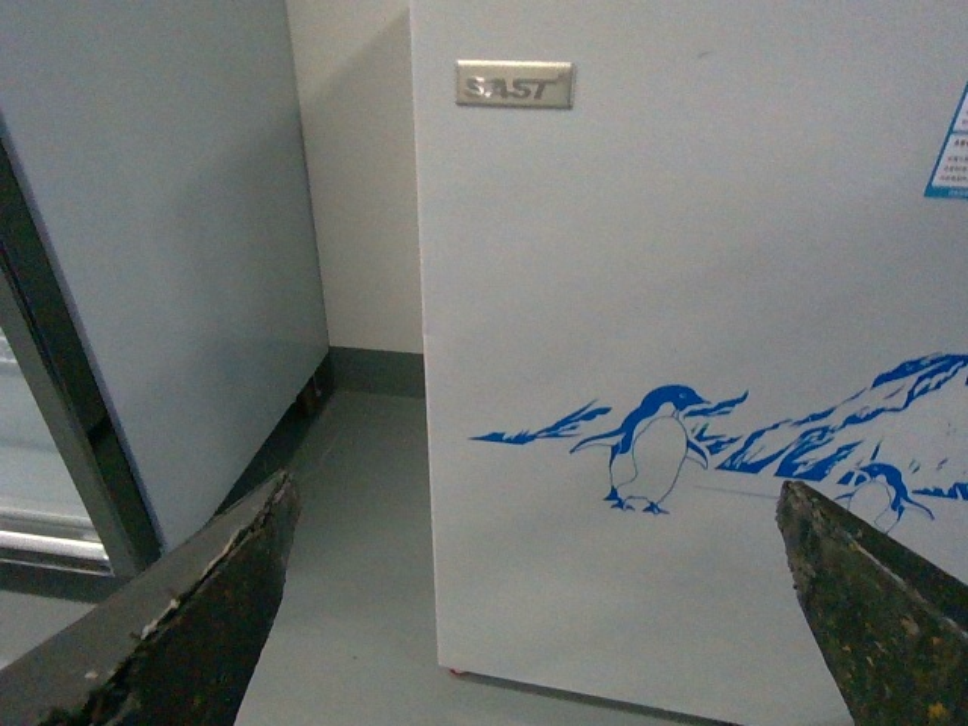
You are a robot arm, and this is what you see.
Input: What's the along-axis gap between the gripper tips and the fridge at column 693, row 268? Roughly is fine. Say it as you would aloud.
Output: thirty centimetres
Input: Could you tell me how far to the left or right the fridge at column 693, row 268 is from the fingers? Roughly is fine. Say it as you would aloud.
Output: right thirteen centimetres
